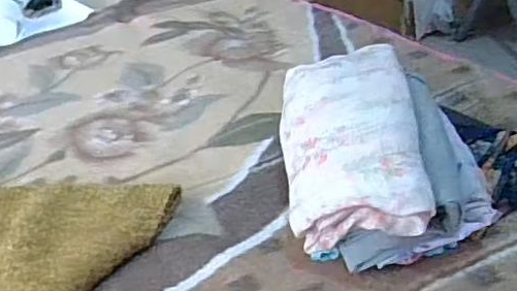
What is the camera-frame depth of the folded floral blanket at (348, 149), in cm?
72.8
